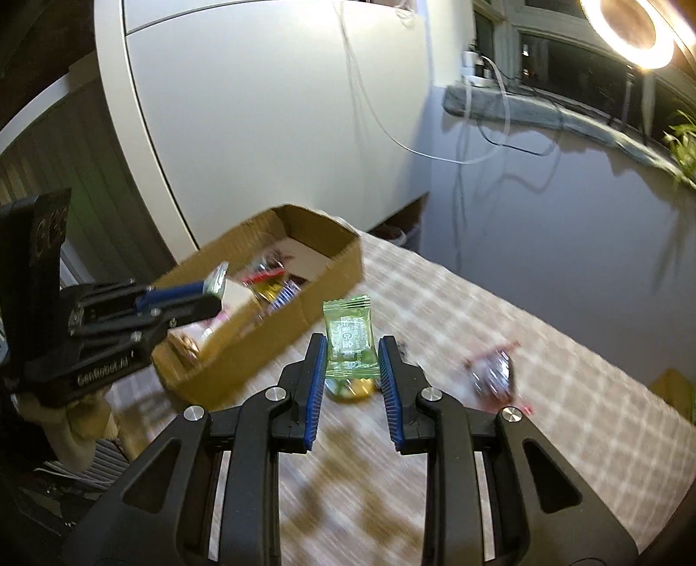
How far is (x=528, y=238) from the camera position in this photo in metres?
0.575

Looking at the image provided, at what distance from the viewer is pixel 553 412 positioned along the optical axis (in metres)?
0.179

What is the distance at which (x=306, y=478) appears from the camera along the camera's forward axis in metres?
0.178

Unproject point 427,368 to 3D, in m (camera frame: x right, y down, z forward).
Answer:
(0.076, 0.082, 0.242)

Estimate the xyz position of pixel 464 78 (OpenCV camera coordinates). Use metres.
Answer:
(0.339, -0.589, 0.558)

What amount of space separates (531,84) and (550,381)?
121.0 cm

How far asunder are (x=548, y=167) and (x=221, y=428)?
2.220ft

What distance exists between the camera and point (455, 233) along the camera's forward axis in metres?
0.762

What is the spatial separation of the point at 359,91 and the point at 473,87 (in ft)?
0.962

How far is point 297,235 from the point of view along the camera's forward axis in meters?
0.401

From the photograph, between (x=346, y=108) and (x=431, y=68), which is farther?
(x=431, y=68)

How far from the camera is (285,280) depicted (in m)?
0.320

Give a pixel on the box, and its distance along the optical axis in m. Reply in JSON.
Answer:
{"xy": [269, 344], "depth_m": 0.250}

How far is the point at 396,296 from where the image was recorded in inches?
12.19

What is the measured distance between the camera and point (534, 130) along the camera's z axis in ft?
1.337

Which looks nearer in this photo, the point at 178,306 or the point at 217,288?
the point at 178,306

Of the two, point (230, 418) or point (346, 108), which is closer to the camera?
point (230, 418)

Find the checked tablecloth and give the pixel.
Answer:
(581, 407)

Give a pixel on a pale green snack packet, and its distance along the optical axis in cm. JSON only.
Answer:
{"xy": [350, 338], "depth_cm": 14.5}

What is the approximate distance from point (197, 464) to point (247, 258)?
35.4 cm
